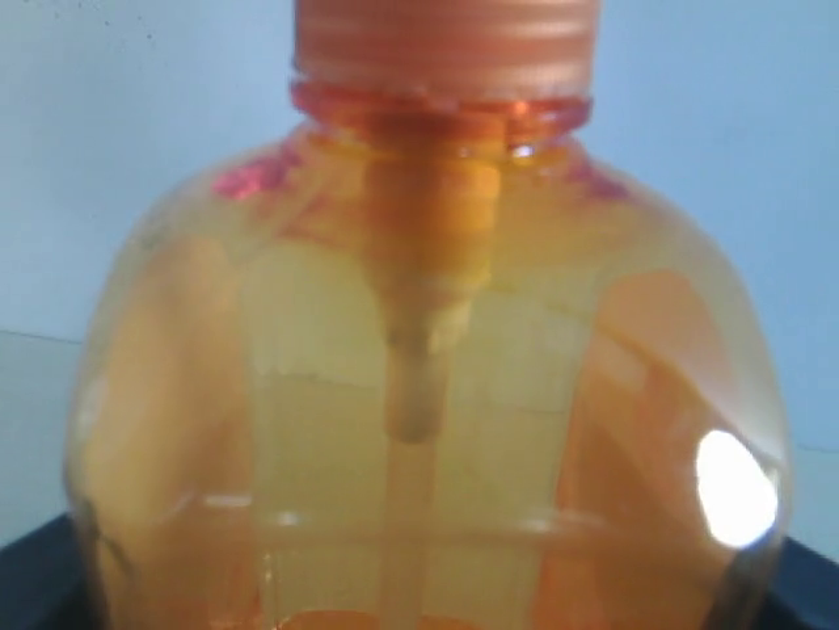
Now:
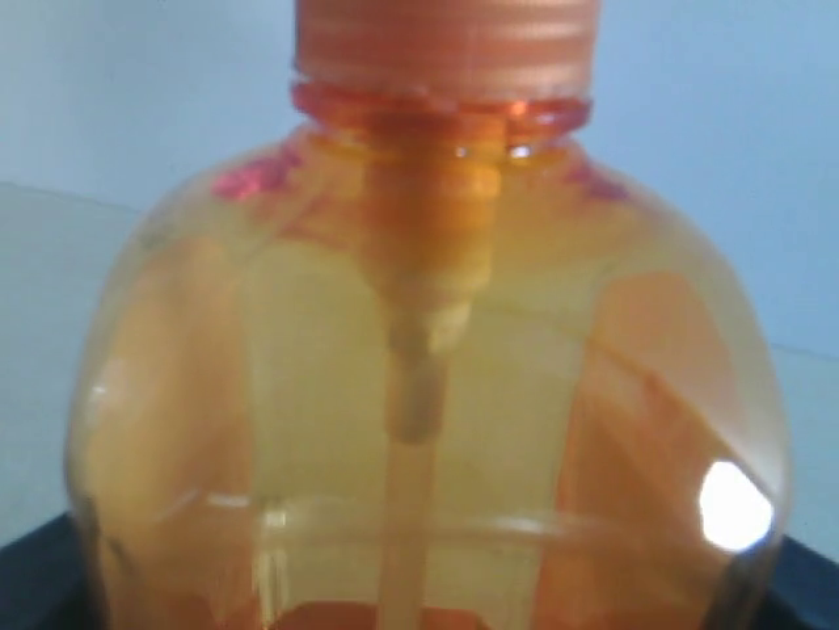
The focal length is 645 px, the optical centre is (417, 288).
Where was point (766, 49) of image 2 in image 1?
[698, 175]
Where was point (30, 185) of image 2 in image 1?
[21, 329]
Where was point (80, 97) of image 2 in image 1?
[68, 248]
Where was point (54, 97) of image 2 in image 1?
[43, 250]
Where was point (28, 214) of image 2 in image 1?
[20, 360]
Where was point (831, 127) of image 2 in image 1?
[766, 238]
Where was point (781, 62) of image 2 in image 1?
[713, 185]
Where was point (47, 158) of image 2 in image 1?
[37, 304]
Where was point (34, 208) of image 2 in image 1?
[26, 352]
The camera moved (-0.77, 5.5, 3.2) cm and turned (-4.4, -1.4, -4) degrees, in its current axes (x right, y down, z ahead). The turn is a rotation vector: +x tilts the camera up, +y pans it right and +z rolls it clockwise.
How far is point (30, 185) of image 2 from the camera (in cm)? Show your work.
Same point in image 1: (21, 329)
Lens distortion: small
Corrected for the turn = (21, 329) rotated by (4.4, 1.4, 4) degrees = (42, 252)
Shift in y = 252 - 185 = 67 px
Pixels from centre = 252 - 288 = -36 px
Depth = (focal length * move down - pixels from centre * move ahead) / shift = (645 * 5.5 - (-36) * 3.2) / 67 = (3547.5 - (-115.2)) / 67 = 3662.7 / 67 = 54.7 cm
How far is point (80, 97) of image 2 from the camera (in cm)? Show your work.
Same point in image 1: (68, 248)
Lens distortion: small
Corrected for the turn = (68, 248) rotated by (4.4, 1.4, 4) degrees = (90, 175)
Shift in y = 175 - 97 = 78 px
Pixels from centre = 175 - 288 = -113 px
Depth = (focal length * move down - pixels from centre * move ahead) / shift = (645 * 5.5 - (-113) * 3.2) / 78 = (3547.5 - (-361.6)) / 78 = 3909.1 / 78 = 50.1 cm
